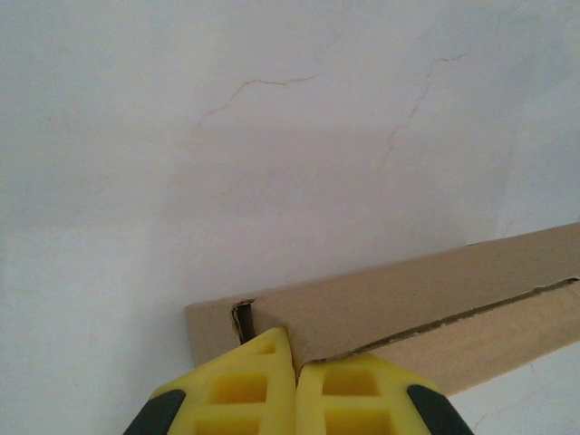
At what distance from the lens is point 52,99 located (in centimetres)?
27.0

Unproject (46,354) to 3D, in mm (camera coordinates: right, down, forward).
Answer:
(-158, 89, 228)

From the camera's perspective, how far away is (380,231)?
0.34m

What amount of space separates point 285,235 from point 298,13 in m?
0.24

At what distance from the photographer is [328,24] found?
0.38 meters

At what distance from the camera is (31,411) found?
0.22 m

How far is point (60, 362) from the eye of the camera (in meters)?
0.23

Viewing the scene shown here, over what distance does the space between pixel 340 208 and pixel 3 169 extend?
26.2 centimetres

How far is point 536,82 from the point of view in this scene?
484mm

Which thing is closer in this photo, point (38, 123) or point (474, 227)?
point (38, 123)

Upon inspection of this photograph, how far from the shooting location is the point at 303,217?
31.4cm

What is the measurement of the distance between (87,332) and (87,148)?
135 mm

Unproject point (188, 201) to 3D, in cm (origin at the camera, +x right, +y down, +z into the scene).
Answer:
(-8.1, -1.2, 28.5)

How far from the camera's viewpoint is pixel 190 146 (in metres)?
0.30

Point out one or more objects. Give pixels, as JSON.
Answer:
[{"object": "box", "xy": [408, 290]}]

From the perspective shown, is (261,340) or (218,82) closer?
(261,340)

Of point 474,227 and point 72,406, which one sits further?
point 474,227

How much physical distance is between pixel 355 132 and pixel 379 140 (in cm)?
2.7
